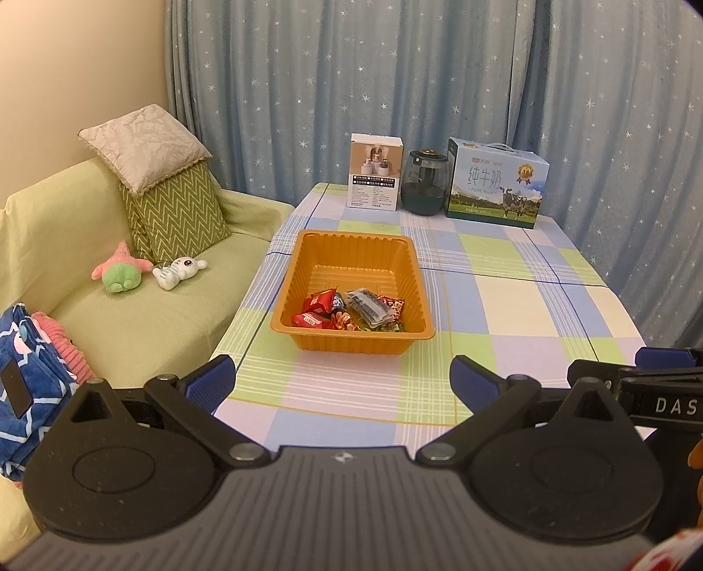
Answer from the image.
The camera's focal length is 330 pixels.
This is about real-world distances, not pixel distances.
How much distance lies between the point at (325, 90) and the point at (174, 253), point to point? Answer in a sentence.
I'd say 34in.

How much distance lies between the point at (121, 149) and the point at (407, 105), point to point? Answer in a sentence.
I'd say 42in.

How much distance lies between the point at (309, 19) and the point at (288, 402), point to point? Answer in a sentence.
I'd say 49in.

